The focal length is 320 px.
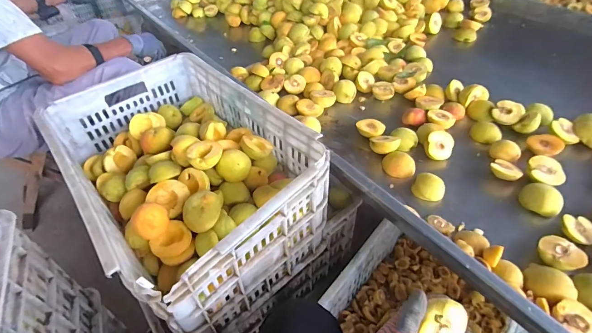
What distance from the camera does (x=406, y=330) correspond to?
0.381 m

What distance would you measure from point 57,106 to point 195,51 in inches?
18.76

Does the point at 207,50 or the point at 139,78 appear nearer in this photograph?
the point at 139,78

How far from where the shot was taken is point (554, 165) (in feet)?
2.101

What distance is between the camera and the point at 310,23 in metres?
1.053

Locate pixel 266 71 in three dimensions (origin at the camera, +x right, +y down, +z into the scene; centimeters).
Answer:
(-8.7, -28.3, 95.0)

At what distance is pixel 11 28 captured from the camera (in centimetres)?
76.0

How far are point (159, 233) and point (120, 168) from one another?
11.80 inches

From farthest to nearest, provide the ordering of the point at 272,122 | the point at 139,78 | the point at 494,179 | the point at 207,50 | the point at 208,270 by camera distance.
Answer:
the point at 207,50, the point at 139,78, the point at 494,179, the point at 272,122, the point at 208,270

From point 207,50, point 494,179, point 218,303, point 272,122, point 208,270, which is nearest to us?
point 208,270

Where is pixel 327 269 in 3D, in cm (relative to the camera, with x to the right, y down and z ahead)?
(8.8, 29.1, 93.2)

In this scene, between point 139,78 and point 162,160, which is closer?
point 162,160

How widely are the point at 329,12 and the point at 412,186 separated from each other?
71.8 cm

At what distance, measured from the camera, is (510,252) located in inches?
22.27

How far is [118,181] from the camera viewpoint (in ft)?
2.114

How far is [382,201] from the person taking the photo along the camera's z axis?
57.5 centimetres

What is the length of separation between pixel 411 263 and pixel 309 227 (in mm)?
457

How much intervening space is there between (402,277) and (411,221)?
388 mm

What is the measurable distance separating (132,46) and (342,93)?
665mm

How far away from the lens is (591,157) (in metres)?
0.709

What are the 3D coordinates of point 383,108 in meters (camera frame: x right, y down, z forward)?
(0.236, -0.159, 0.873)

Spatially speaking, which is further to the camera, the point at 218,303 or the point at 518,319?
the point at 218,303

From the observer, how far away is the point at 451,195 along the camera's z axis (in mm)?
652
